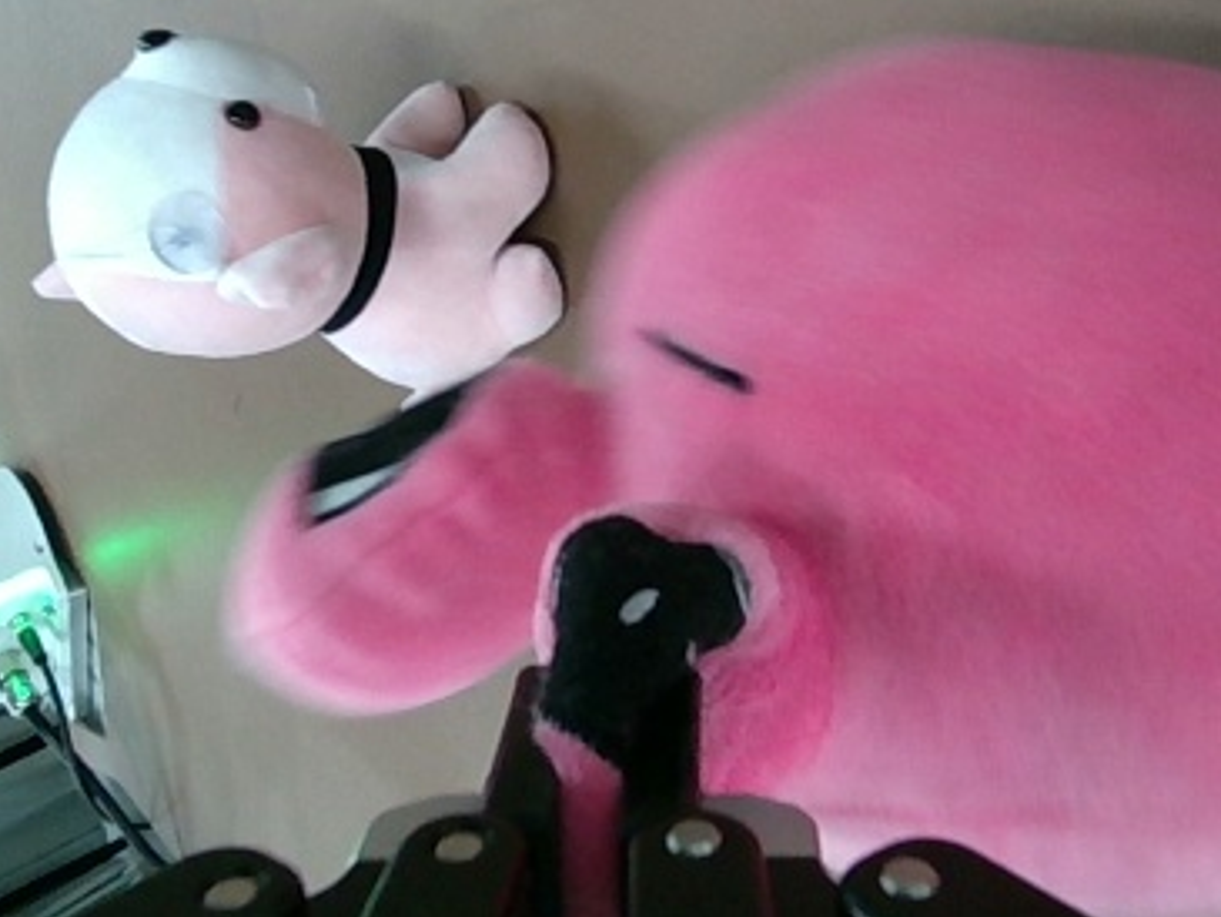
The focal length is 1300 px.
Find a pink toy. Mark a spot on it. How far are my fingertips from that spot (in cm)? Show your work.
Where the fingertips would meet: pixel (608, 738), depth ≈ 16.4 cm
Pink toy: pixel (222, 229), depth ≈ 41.5 cm
Ahead = object depth − fingertip depth = 41.5 − 16.4 = 25.1 cm
Right of the fingertips ≈ -14.1 cm
Down from the fingertips ≈ -7.2 cm
Distance = √(ahead² + right² + down²) = √(25.1² + (-14.1)² + (-7.2)²) = 29.7 cm
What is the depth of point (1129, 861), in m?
0.17
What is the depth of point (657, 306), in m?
0.21
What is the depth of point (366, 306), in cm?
47.7
